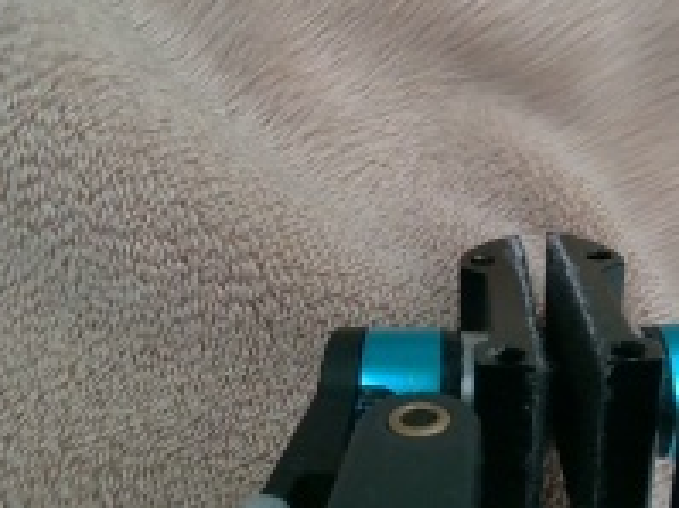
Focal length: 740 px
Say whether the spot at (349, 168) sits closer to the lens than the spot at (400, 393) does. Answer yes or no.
No.
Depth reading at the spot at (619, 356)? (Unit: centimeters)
Seen from the camera, the spot at (619, 356) lies at a depth of 7.6 cm.
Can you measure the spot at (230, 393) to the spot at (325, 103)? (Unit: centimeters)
The real-world distance between the spot at (230, 393) and the spot at (325, 103) is approximately 7.2 cm.
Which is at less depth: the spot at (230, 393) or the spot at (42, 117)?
Looking at the spot at (230, 393) and the spot at (42, 117), what sits nearer the lens is the spot at (230, 393).
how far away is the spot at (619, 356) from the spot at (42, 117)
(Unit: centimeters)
The spot at (42, 117) and the spot at (619, 356) sit about 12.4 cm from each other.
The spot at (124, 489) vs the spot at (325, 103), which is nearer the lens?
When the spot at (124, 489) and the spot at (325, 103) are compared by distance to the camera, the closer is the spot at (124, 489).
